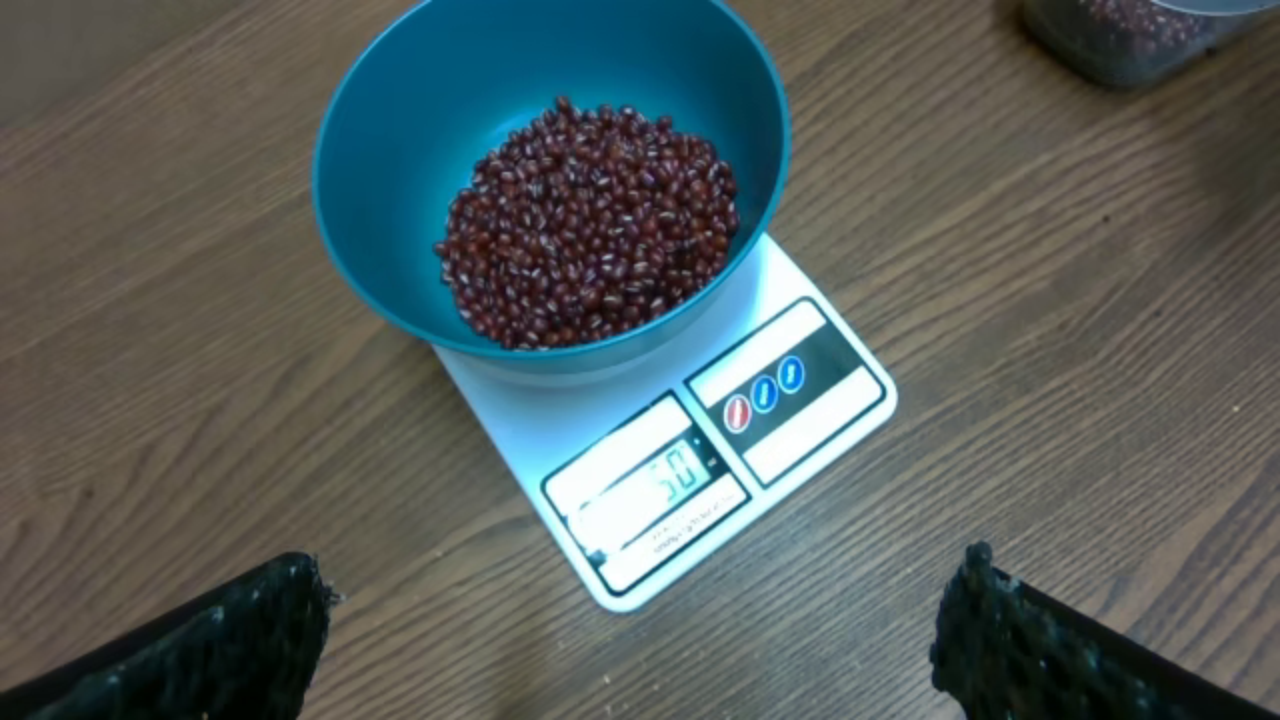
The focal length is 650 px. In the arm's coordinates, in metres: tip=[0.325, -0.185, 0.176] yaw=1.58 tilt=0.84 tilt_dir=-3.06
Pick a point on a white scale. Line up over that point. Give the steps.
White scale: pixel (655, 449)
Going straight down, the gripper lands at: (674, 613)
Error right in the picture ≈ -0.006 m
Error up in the picture ≈ 0.063 m
Picture right, in the arm's axes = (cos(yaw), sin(yaw)) = (cos(1.58), sin(1.58)) = (-0.009, 1.000)
Picture up, in the arm's axes = (-sin(yaw), cos(yaw)) = (-1.000, -0.009)
Move = error right * picture right + error up * picture up = -0.006 * (-0.009, 1.000) + 0.063 * (-1.000, -0.009) = (-0.063, -0.007) m
Goal = tip + move = (0.325, -0.185) + (-0.063, -0.007) = (0.262, -0.192) m
Distance to move = sqrt((-0.063)^2 + (-0.007)^2) = 0.063 m
Lined up already (within 0.02 m)? 0.063 >= 0.02, so no
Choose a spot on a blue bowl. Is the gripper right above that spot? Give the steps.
Blue bowl: pixel (473, 63)
Going straight down, the gripper lands at: (674, 613)
Error right in the picture ≈ -0.081 m
Error up in the picture ≈ 0.216 m
Picture right, in the arm's axes = (cos(yaw), sin(yaw)) = (cos(1.58), sin(1.58)) = (-0.009, 1.000)
Picture up, in the arm's axes = (-sin(yaw), cos(yaw)) = (-1.000, -0.009)
Move = error right * picture right + error up * picture up = -0.081 * (-0.009, 1.000) + 0.216 * (-1.000, -0.009) = (-0.215, -0.083) m
Goal = tip + move = (0.325, -0.185) + (-0.215, -0.083) = (0.110, -0.268) m
Distance to move = sqrt((-0.215)^2 + (-0.083)^2) = 0.230 m
Lined up (within 0.02 m)? 0.230 >= 0.02, so no
